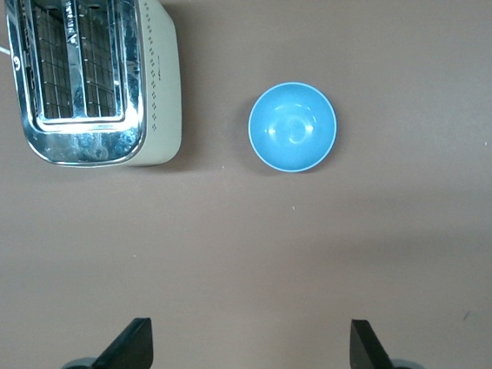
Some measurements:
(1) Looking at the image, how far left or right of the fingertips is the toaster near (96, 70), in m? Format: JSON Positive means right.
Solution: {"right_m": -0.212}
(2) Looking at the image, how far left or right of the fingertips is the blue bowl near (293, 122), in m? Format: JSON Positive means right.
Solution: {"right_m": 0.044}
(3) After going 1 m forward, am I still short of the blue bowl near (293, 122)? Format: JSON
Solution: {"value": false}
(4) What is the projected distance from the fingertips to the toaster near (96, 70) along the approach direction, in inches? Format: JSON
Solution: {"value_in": 11.0}
